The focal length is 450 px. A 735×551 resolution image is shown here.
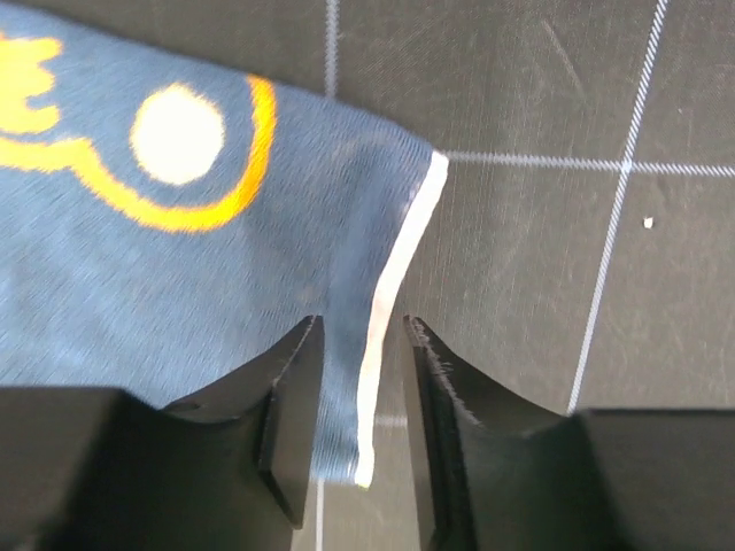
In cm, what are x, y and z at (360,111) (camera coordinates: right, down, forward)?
(-0.3, -5.3, 14.6)

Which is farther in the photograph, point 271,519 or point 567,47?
point 567,47

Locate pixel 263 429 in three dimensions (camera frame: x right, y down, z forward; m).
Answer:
(-0.016, 0.024, 0.070)

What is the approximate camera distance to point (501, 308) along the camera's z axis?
0.568 ft

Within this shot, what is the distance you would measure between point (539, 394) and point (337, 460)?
0.087 metres

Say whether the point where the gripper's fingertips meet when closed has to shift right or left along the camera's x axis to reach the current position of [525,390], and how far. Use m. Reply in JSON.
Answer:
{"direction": "right", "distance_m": 0.067}

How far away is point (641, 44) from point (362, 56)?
91mm

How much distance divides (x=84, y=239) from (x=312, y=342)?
88mm

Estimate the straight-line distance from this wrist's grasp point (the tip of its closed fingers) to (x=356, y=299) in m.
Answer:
0.014

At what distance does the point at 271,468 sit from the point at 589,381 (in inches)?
6.00

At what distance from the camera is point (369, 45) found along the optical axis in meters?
0.144

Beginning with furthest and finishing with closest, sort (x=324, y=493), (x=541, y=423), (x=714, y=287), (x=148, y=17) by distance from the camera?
(x=324, y=493)
(x=714, y=287)
(x=148, y=17)
(x=541, y=423)

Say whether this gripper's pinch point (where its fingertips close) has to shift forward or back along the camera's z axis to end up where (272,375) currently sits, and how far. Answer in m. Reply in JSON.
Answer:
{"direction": "back", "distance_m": 0.058}

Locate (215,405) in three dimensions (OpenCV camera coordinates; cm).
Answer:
(-2.5, 2.1, 7.2)

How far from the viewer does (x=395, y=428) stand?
190mm

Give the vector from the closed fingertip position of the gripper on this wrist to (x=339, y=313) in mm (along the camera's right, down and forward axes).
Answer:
(-8, -4, 12)

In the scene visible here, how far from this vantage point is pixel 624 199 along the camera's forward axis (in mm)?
161

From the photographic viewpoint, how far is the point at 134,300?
155 mm

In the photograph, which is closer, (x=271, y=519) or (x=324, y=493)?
(x=271, y=519)

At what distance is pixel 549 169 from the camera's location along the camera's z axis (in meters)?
0.157

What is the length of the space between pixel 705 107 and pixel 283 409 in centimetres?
16.8

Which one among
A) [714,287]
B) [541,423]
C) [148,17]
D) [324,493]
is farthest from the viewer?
[324,493]

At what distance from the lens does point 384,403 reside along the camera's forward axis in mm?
186

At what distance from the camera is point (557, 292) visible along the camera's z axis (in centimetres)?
17.1

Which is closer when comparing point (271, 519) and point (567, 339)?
point (271, 519)

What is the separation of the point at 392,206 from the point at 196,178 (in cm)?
6.3

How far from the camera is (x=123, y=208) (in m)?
0.144
